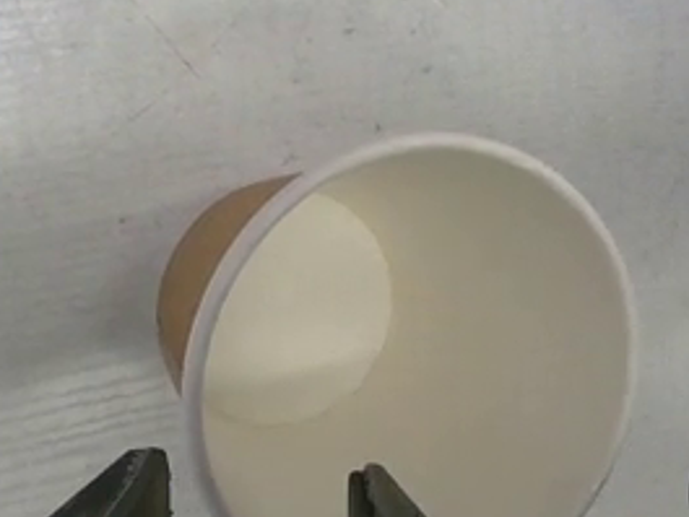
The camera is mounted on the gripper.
[request] Tell me the distance from the viewpoint to the point at (x=430, y=315). Answer in m. Just the number.
[reply] 0.260
[request] distance from camera to the point at (x=518, y=24), in m? Just the number.
[reply] 0.281
[request] The point at (x=321, y=292) or the point at (x=453, y=437), which one's closer?
[reply] point at (x=453, y=437)
[request] Find the distance between the point at (x=302, y=411) and the camera. Answer in m. Just the number.
[reply] 0.272
[request] does the camera sit more than 0.1m from the point at (x=113, y=110)
[reply] Yes.
[request] At what distance from the camera does the point at (x=375, y=50) appear, in m? Just the number.
[reply] 0.266
